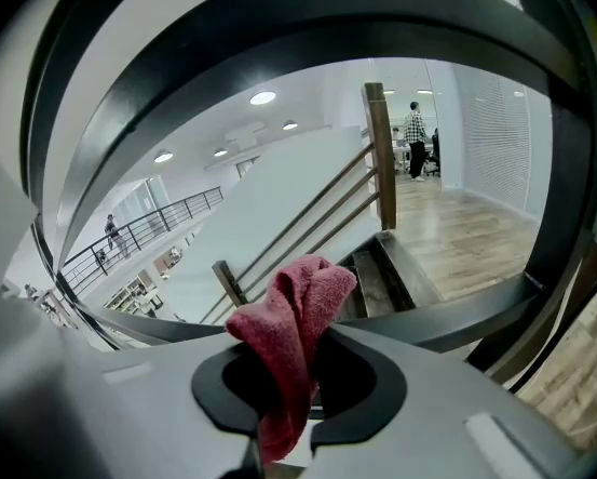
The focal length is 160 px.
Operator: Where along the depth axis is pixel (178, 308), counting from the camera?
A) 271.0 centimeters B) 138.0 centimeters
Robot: A
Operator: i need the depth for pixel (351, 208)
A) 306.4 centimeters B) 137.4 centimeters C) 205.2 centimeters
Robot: B
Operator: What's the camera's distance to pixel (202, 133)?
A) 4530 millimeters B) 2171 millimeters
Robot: A
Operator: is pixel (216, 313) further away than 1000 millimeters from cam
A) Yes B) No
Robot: A
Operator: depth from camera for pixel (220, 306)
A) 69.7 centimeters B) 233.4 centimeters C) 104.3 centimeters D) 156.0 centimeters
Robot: B
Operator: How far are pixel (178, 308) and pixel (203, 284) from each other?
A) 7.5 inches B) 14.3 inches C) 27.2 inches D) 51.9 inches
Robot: D
